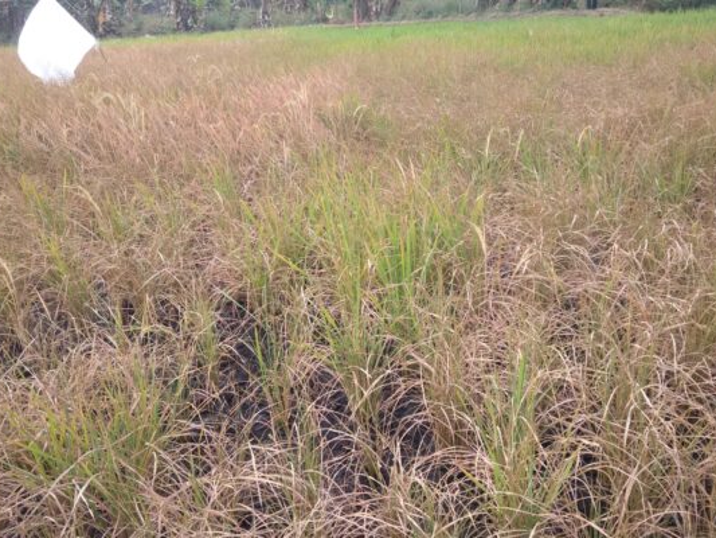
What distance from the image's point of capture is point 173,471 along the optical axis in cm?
107

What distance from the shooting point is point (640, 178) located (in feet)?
6.94

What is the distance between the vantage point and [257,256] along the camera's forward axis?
5.33 ft

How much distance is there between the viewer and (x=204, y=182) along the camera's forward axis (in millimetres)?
2282

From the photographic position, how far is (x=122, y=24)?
23929 mm

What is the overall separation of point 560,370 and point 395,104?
280 cm

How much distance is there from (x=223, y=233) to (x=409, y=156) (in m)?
1.01

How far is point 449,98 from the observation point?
3.60m

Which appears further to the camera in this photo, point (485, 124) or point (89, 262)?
point (485, 124)

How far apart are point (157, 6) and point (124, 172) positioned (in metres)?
39.0

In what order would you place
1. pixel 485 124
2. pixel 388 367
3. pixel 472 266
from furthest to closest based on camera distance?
pixel 485 124 → pixel 472 266 → pixel 388 367

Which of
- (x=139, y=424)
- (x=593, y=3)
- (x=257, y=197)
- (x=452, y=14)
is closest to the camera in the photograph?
(x=139, y=424)

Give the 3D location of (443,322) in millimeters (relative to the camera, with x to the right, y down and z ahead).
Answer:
(207, 128, 1245)

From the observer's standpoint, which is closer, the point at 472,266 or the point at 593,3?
the point at 472,266

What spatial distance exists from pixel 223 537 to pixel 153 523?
169mm

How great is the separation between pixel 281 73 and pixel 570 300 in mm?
4111

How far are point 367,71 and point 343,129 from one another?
220 centimetres

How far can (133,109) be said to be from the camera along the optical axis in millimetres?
3145

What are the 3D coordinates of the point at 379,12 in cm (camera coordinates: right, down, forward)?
(105, -1266, 2539)

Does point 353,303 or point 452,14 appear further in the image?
point 452,14

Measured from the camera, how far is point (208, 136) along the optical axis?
114 inches

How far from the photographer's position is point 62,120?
11.0ft

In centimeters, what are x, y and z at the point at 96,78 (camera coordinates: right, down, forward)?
(-256, -185, 493)
